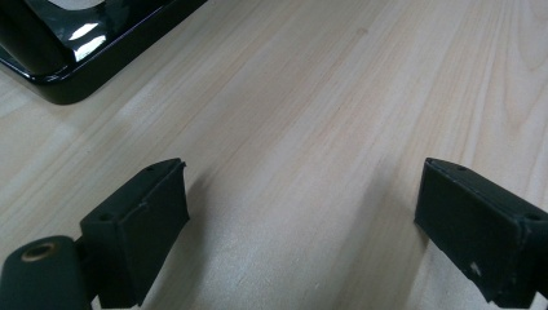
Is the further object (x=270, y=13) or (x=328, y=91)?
(x=270, y=13)

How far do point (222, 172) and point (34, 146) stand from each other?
0.079m

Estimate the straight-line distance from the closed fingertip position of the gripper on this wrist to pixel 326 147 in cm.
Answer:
1.6

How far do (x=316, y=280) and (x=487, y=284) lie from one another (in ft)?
0.153

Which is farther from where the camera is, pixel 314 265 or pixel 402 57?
pixel 402 57

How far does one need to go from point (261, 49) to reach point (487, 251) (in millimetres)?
122

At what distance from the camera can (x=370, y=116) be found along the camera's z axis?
4.81 inches

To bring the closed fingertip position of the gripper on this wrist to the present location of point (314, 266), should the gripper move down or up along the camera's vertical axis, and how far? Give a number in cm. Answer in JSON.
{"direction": "down", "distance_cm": 3.0}

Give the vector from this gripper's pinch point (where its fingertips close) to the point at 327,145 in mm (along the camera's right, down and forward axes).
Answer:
(12, -12, 2)

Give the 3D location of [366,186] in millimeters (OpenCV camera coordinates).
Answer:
(35, 12, 107)

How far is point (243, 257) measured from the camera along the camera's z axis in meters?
0.095

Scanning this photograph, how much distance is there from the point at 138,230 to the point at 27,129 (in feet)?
0.310

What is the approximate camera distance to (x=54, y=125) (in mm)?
119

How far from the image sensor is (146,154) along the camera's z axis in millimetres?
113

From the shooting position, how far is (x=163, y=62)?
13.6 cm

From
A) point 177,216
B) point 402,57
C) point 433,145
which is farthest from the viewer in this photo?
point 402,57

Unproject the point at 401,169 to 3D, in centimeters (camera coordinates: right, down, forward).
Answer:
(5.0, 0.6, 11.0)

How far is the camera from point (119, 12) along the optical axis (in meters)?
0.134

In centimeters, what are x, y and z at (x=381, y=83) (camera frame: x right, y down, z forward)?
(5.1, -3.4, 13.1)

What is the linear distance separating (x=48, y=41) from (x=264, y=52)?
0.090 metres

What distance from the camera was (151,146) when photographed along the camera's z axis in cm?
11.5

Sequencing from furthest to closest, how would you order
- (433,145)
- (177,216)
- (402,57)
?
(402,57) > (433,145) > (177,216)

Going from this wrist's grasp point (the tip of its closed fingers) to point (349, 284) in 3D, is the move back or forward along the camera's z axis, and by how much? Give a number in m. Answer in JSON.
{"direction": "back", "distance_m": 0.022}

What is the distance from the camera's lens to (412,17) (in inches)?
6.10

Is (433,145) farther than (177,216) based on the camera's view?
Yes

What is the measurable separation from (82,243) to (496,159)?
143 millimetres

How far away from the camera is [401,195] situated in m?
0.106
